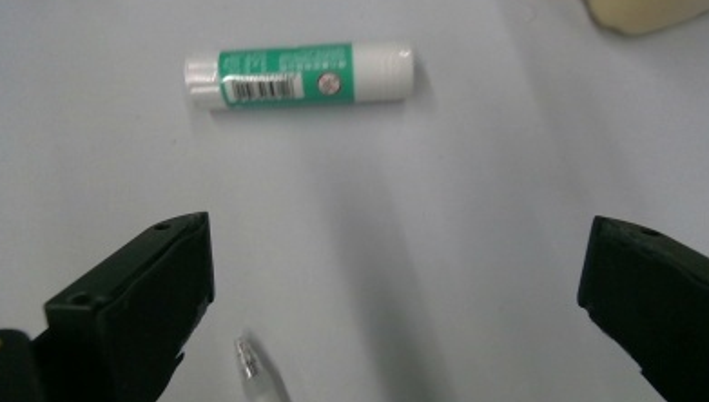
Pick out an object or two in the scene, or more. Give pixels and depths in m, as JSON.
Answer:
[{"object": "glue stick", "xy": [300, 73], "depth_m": 0.164}]

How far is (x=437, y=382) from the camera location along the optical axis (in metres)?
0.164

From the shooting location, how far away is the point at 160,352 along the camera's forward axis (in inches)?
2.70

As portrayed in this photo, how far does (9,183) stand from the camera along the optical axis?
0.180 meters

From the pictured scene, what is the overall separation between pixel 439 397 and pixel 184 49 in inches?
7.79

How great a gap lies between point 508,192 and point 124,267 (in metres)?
0.157

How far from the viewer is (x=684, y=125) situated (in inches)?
7.25

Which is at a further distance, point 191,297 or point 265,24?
point 265,24

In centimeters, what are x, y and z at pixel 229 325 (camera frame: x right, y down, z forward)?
(-5.3, 5.3, 16.8)

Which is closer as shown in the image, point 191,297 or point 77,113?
point 191,297

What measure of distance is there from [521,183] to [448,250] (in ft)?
0.151

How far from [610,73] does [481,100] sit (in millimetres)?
65

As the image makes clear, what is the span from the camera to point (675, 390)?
0.220ft

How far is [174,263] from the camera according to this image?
7.3cm

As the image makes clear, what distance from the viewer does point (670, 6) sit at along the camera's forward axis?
0.162m

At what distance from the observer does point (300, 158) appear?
0.597 feet

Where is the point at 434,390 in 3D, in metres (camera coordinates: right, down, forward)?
(0.033, 0.078, 0.163)
